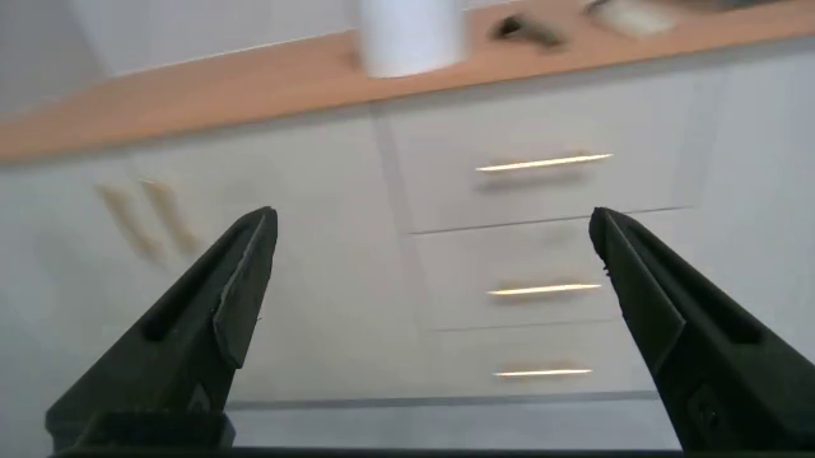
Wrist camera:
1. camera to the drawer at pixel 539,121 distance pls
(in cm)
Maybe 52.6 cm.
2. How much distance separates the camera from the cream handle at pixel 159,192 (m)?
Around 0.635 m.
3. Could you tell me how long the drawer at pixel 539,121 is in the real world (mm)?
366 mm or so.
